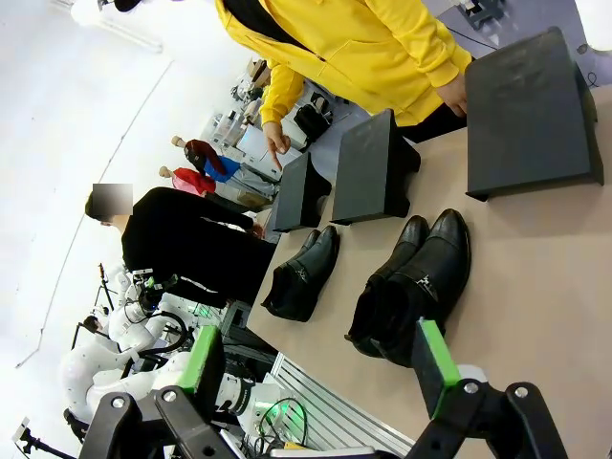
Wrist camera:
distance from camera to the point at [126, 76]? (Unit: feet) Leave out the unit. 15.4
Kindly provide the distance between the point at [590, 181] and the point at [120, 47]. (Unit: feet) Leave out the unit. 20.6
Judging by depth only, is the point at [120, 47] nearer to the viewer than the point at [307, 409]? Nope
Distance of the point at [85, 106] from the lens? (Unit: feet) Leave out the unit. 14.2
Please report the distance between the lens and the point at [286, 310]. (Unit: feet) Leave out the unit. 2.8
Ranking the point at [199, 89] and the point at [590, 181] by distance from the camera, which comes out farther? point at [199, 89]
